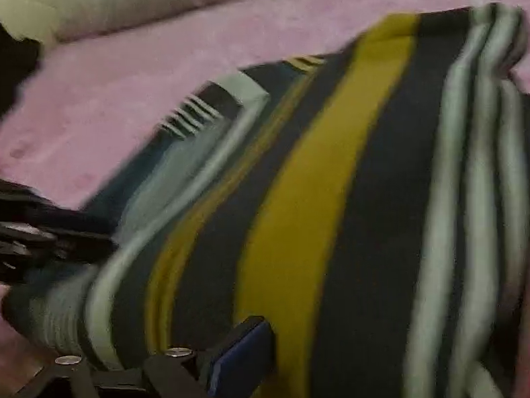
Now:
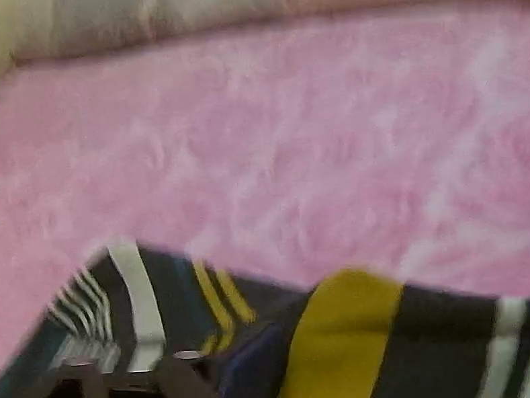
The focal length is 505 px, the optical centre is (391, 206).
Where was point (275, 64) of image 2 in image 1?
[313, 6]
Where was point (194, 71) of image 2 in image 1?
[242, 19]
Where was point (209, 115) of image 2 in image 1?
[264, 40]
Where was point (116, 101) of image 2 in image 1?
[174, 46]
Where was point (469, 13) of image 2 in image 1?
out of view
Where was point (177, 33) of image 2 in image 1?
out of view
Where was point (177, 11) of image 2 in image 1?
out of view
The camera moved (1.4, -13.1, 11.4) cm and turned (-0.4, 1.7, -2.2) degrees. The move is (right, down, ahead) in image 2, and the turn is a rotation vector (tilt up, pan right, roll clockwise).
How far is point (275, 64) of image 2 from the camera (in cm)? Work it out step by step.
Match in image 1: (313, 6)
Lens distortion: too large to triangulate
Estimated depth ≈ 56.4 cm
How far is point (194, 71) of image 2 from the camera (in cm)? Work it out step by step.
Match in image 1: (242, 19)
Lens distortion: too large to triangulate
Estimated depth ≈ 60.8 cm
